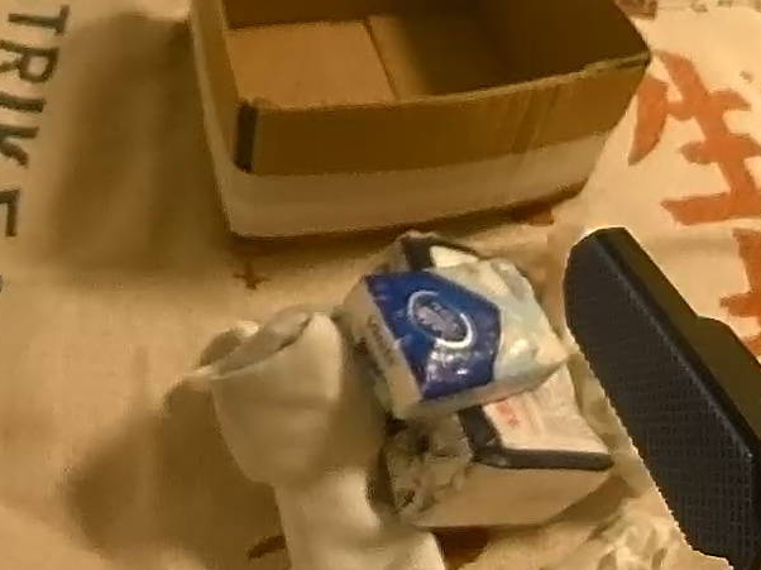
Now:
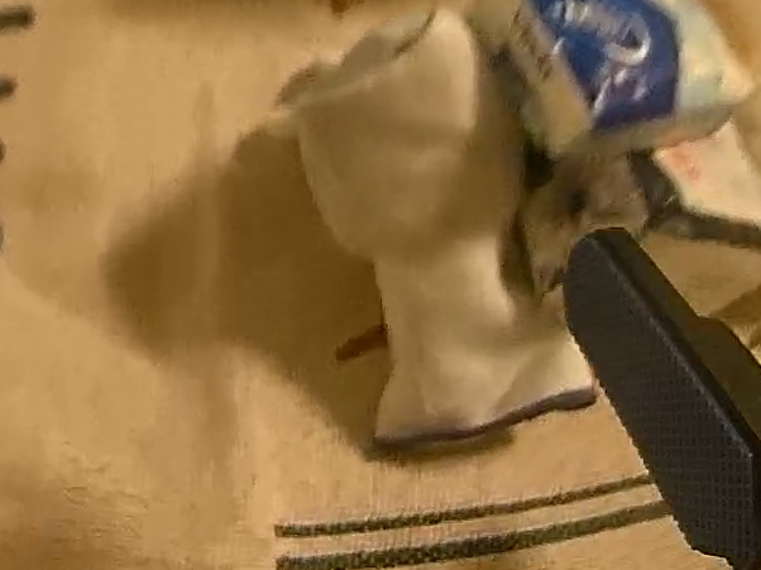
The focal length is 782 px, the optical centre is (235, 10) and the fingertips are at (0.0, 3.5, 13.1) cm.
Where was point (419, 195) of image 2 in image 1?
[298, 446]
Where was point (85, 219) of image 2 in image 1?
[45, 451]
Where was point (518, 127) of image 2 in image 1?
[373, 397]
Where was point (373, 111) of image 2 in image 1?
[262, 388]
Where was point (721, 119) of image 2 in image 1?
[541, 378]
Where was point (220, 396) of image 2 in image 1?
out of view
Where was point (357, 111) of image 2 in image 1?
[250, 387]
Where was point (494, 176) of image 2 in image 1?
[360, 428]
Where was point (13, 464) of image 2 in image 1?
out of view
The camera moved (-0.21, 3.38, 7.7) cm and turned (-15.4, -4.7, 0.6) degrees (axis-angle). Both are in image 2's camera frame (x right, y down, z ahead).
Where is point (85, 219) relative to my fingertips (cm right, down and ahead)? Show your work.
In image 1: (45, 451)
Lens distortion: too large to triangulate
Depth ≈ 26.3 cm
Right of the camera ≈ -5.2 cm
Down from the camera ≈ 7.3 cm
From the fingertips = (right, down, depth) - fingertips = (-5.2, 7.3, 26.3) - (0.0, 3.5, 13.1) = (-5.2, 3.8, 13.2) cm
If I closed now, would that point be between the fingertips? no
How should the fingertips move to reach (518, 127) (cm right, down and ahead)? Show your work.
In image 1: (373, 397)
Lens distortion: significant, but it mostly cancels in the depth
With the camera's turn undone = (373, 397) rotated by (15.4, 4.7, -0.6) degrees = (428, 164)
Shift in x = 428 - 518 = -90 px
Pixels from centre = 428 - 235 = 193 px
Depth = (focal length · move right - pixels from centre · move ahead) / shift = (782 · (-0.21) - 193 · 7.7) / (-90) = (-164.22 - 1486.1) / (-90) = -1650.32 / (-90) = 18.3 cm
Right of the camera ≈ 7.0 cm
Down from the camera ≈ 2.9 cm
From the fingertips = (right, down, depth) - fingertips = (7.0, 2.9, 18.3) - (0.0, 3.5, 13.1) = (7.0, -0.6, 5.2) cm
If I closed now, would that point be between the fingertips? no
